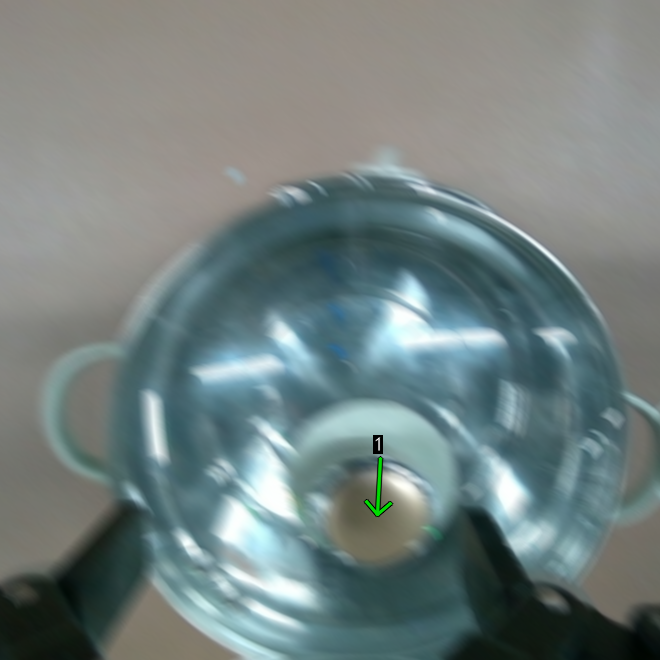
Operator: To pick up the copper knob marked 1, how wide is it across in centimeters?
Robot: It measures about 4cm.
